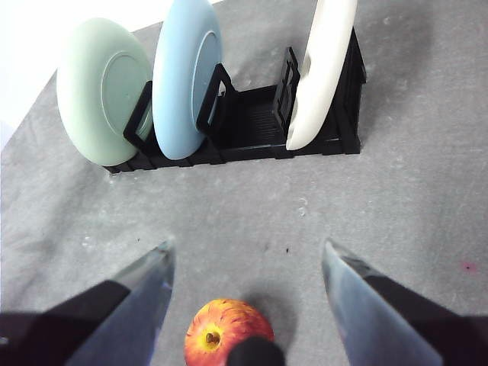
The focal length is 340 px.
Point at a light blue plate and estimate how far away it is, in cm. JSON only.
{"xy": [188, 52], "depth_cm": 34.3}
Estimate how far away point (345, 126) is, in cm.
35.0
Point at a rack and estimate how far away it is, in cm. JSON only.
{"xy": [248, 129], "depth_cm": 47.0}
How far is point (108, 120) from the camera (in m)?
0.45
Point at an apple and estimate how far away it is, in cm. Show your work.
Position in the image: (226, 322)
Edge pixels: (185, 350), (258, 312)
Apparent span = sqrt((258 - 185)**2 + (350 - 312)**2) = 82 px
True span ~ 6.8 cm
Distance from the camera = focal length * true span / apparent span = 340 * 6.8 / 82 = 28.2 cm
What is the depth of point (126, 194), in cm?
52.5
